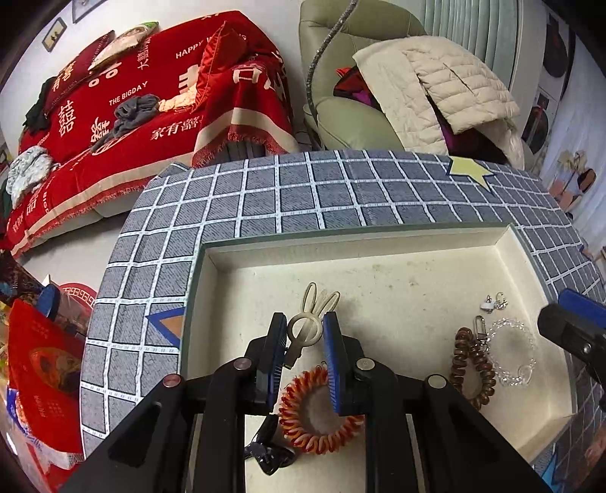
Question: What's the camera depth reading for the beige rabbit-ear hair clip at 311,321 in centimetres? Reply in plain English.
Answer: The z-distance from the camera to the beige rabbit-ear hair clip at 311,321 is 13.1cm.

Question: Report the depth value at the green armchair at 340,102. Give it in centimetres. Reply in plain English.
Answer: The green armchair at 340,102 appears at a camera distance of 57.5cm.

Question: Depth-wise, the cream-lined tray at 379,237 or the black clip at 269,452: which comes first? Reply in plain English.
Answer: From the camera's viewpoint, the closer of the cream-lined tray at 379,237 and the black clip at 269,452 is the black clip.

Question: I need to know which of the red-covered sofa at 152,106 and the surface at 288,220 is farther from the camera. Reply in plain English.
Answer: Of the red-covered sofa at 152,106 and the surface at 288,220, the more remote from the camera is the red-covered sofa at 152,106.

Question: how far is it the red-covered sofa at 152,106 to the black clip at 269,452
Give it in centimetres. Reply in plain English.
Answer: The 3D distance between the red-covered sofa at 152,106 and the black clip at 269,452 comes to 133.3cm.

